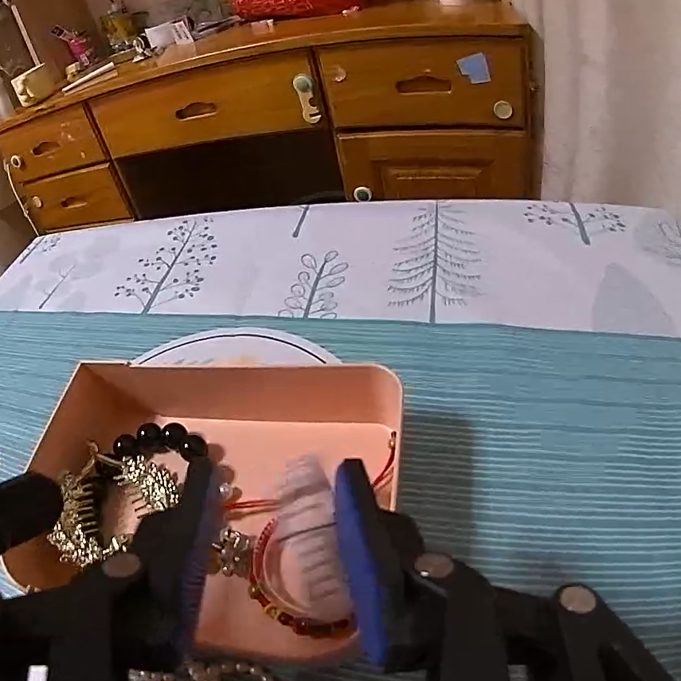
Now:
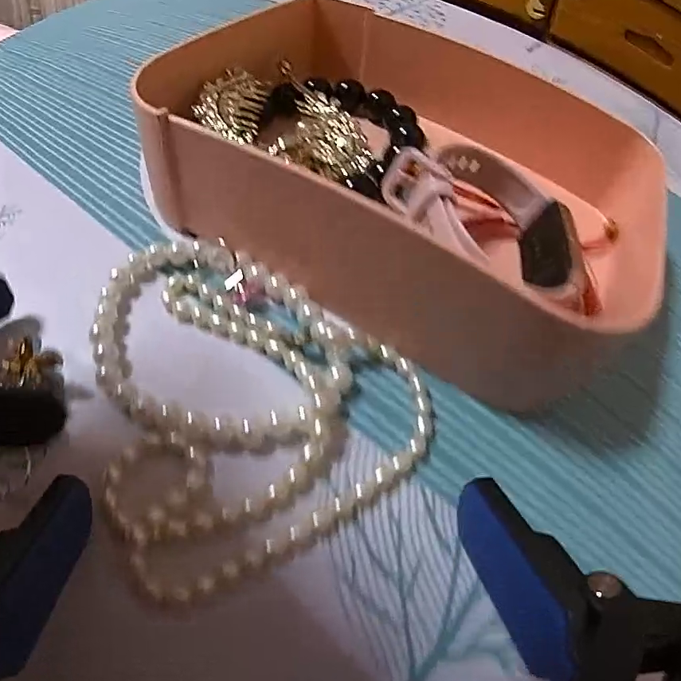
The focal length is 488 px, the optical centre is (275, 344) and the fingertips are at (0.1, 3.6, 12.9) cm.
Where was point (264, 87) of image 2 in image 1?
[87, 477]
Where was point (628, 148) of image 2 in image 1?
[372, 380]
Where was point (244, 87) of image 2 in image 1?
[74, 489]
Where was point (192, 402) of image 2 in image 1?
out of view
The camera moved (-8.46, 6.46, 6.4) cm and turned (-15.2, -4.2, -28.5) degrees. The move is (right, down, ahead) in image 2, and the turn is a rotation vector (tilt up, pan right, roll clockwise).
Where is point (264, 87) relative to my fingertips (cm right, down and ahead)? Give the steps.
Match in image 1: (87, 477)
Lens distortion: too large to triangulate
Estimated depth: about 18.8 cm
Right of the camera: about -0.5 cm
Down from the camera: about -11.0 cm
From the fingertips = (right, down, depth) - fingertips = (-0.5, -11.0, 18.8) - (0.1, 3.6, 12.9) = (-0.6, -14.6, 5.9) cm
If I closed now, would that point be between the fingertips? no
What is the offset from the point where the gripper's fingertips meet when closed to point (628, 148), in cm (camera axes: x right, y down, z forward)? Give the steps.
Match in image 1: (372, 380)
Lens distortion: too large to triangulate
Estimated depth: about 14.9 cm
Right of the camera: about 14.4 cm
Down from the camera: about -8.0 cm
From the fingertips = (right, down, depth) - fingertips = (14.4, -8.0, 14.9) - (0.1, 3.6, 12.9) = (14.3, -11.6, 2.0) cm
If I closed now, would that point be between the fingertips? no
